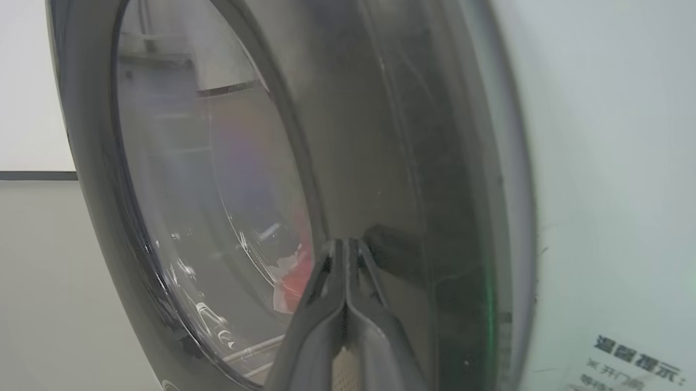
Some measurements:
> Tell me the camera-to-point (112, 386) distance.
24.0in
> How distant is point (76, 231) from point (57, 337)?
20.0in
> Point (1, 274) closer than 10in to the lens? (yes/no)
no
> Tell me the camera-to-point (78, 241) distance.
41.1in
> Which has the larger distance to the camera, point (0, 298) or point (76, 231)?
point (76, 231)
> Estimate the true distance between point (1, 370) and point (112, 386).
8.9in
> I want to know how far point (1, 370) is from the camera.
24.2in
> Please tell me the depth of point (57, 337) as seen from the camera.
27.6in
